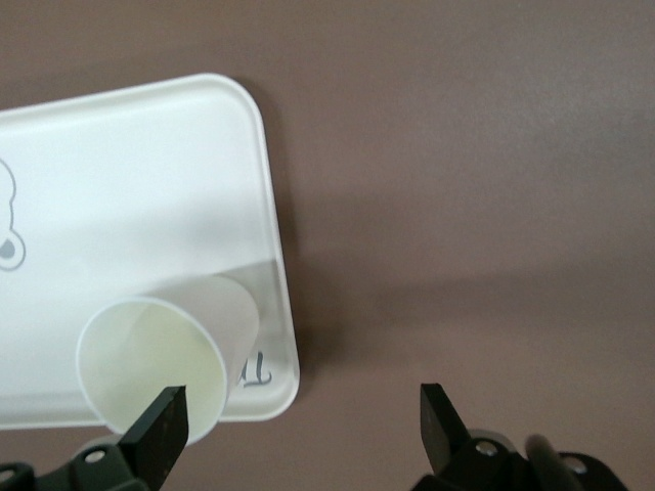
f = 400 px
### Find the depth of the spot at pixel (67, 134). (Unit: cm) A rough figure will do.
26 cm

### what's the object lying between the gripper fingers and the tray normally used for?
holding drinks

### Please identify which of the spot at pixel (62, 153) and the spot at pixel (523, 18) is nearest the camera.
The spot at pixel (523, 18)

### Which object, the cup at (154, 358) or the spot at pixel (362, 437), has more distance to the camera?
The spot at pixel (362, 437)

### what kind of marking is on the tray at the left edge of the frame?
a grey cartoon-style line drawing

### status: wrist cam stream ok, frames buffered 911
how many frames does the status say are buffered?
The status says 911 frames are buffered.

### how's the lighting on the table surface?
It's fairly dim and uneven, with soft shadows to the right of the tray.

